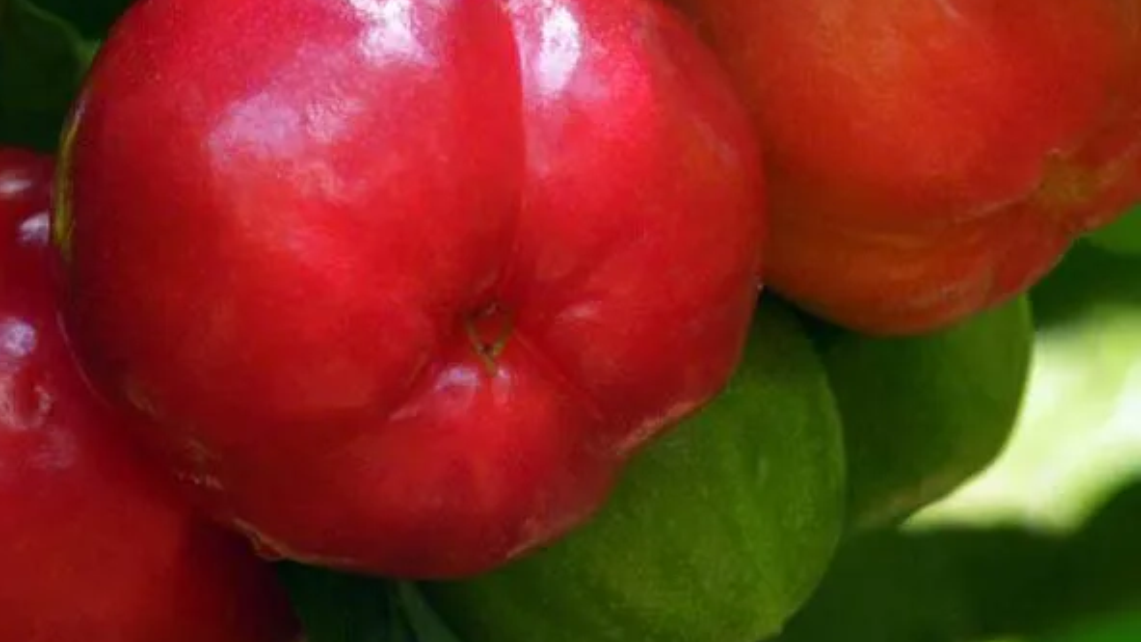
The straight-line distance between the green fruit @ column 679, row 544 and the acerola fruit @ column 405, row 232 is 0.023 m.
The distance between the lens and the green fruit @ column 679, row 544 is 0.125 m.
